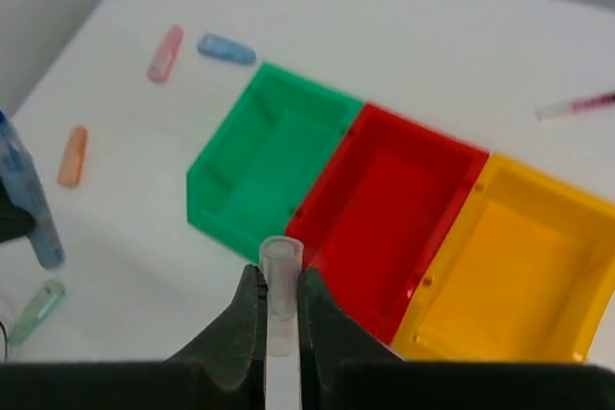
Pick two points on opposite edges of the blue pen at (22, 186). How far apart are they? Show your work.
Physical size ~ 1.3 cm
Opposite edges: (7, 194), (39, 179)
Size in pixels = sqrt((39 - 7)**2 + (194 - 179)**2) = 35 px
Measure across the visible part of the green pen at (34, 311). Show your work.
Physical size ~ 8.7 cm
Opposite edges: (9, 340), (61, 282)
Size in pixels = sqrt((61 - 9)**2 + (340 - 282)**2) = 78 px
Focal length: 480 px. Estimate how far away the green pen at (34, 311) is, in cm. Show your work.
Depth = focal length * physical size / size in pixels = 480 * 8.7 / 78 = 53.5 cm
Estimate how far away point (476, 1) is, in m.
0.541
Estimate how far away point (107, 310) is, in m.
0.527
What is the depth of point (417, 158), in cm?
46.3
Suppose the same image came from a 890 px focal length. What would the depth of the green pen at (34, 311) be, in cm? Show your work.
Depth = focal length * physical size / size in pixels = 890 * 8.7 / 78 = 99.3 cm
